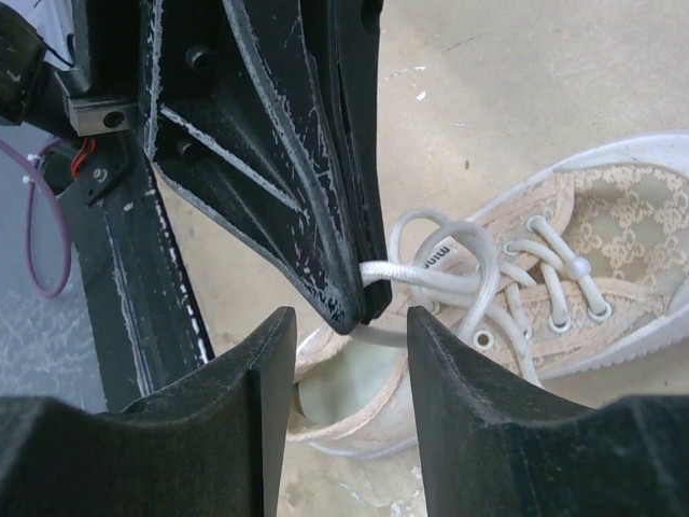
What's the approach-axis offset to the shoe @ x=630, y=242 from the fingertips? ~2.0 in
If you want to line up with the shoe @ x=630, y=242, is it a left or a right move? right
